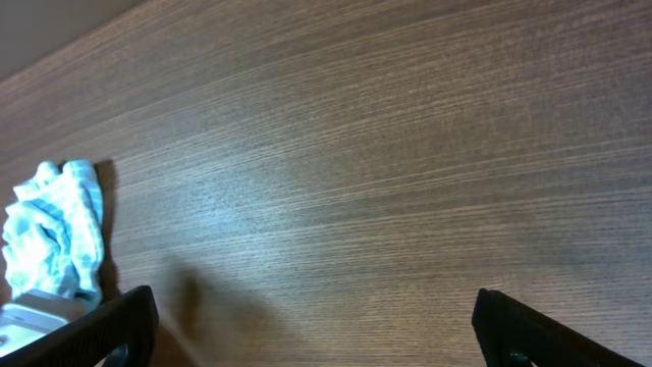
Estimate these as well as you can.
(1) If I'm looking through this camera, how far away is the cloth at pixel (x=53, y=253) (millimetres)? Roughly is fine. Tell me briefly.
Solution: 314mm, roughly.
(2) Tell me which way, left or right, the TCP should go for the cloth. Tell me briefly.
Solution: Left.
